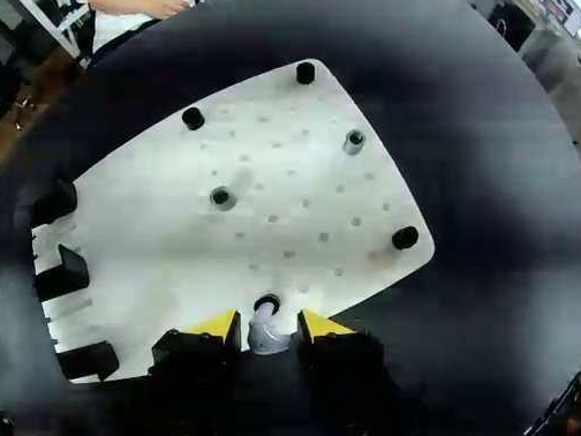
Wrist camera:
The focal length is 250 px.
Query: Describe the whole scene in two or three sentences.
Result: A white board with rows of small marks lies on a dark table, with black and grey cylindrical pegs standing on it and black pieces along one edge. A gripper with yellow-tipped fingers reaches in from below, with a pale, curved object between the fingers. Part of a person can be seen in the background.
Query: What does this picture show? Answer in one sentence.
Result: A wrist or hand-held gripper camera looks down at a white board with black and grey pegs on a dark table.
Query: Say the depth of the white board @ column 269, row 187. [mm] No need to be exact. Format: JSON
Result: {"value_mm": 133}
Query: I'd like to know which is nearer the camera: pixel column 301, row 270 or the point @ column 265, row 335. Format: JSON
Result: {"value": "point @ column 265, row 335"}
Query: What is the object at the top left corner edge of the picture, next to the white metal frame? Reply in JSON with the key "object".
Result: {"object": "a person in a white top, partly in view"}
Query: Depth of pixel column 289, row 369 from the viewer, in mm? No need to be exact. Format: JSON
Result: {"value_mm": 117}
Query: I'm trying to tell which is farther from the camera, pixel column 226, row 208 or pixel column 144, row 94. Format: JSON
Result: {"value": "pixel column 144, row 94"}
